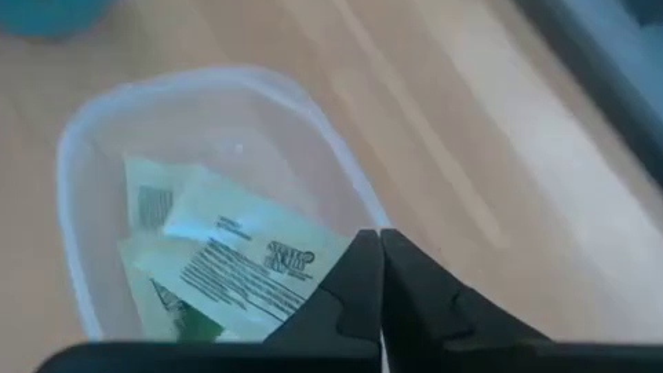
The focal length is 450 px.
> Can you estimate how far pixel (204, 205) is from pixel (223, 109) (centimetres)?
About 4.9 cm.
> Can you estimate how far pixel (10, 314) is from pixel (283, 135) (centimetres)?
About 12.3 cm.
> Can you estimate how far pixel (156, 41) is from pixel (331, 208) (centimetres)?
About 11.6 cm.
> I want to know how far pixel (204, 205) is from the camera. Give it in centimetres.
16.7 cm or so.
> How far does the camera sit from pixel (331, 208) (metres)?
The depth is 0.204 m.
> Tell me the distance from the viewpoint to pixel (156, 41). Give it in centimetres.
The camera is 21.4 cm from pixel (156, 41).
